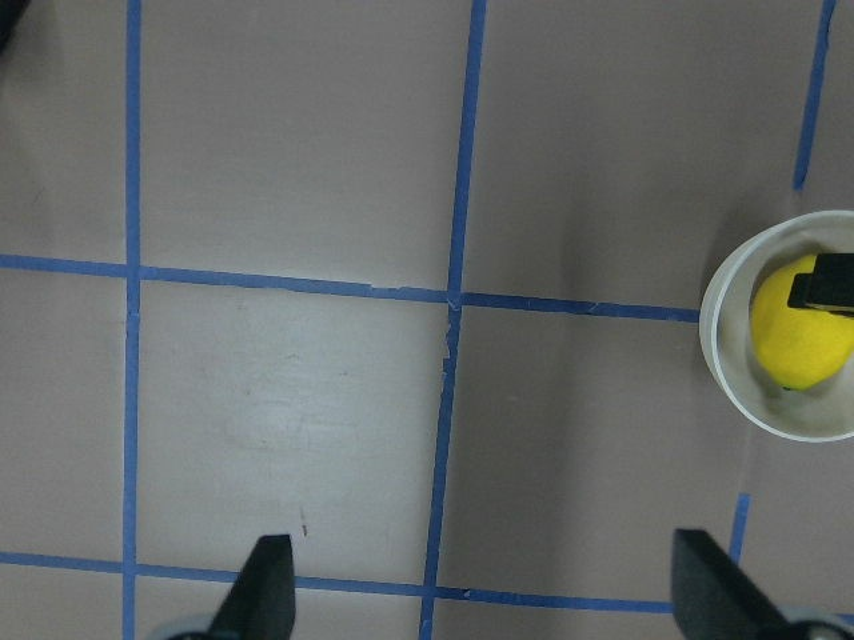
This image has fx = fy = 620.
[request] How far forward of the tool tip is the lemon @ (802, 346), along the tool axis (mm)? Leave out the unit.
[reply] 249
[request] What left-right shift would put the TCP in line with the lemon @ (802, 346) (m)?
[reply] right 0.229
